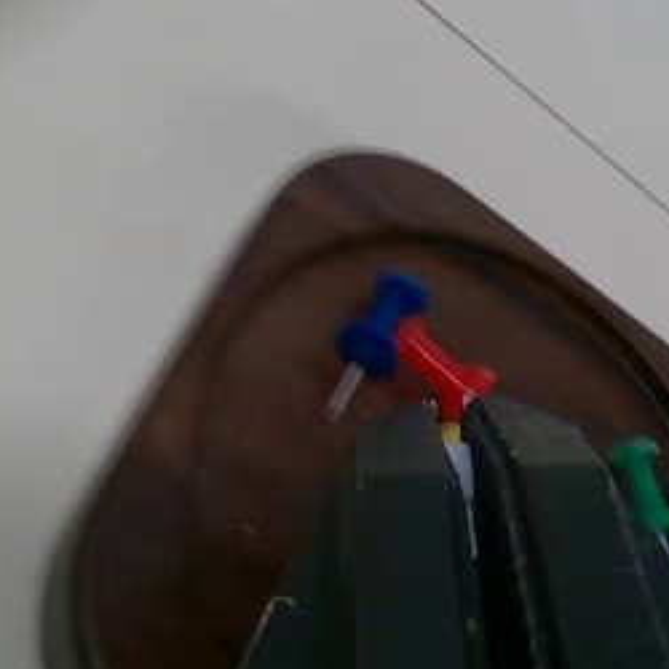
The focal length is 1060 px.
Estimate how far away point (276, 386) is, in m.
0.136
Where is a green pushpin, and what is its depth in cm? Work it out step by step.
Location: (632, 458)
Opposite edges: (627, 439), (666, 535)
Size in the image = sqrt((666 - 627)^2 + (535 - 439)^2) = 104 px
Physical size: about 1.6 cm
Distance from the camera = focal length * physical size / size in the image = 1060 * 1.6 / 104 = 16.3 cm
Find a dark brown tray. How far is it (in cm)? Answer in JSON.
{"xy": [204, 507], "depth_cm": 12.3}
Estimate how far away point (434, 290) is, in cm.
16.0
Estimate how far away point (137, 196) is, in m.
0.143
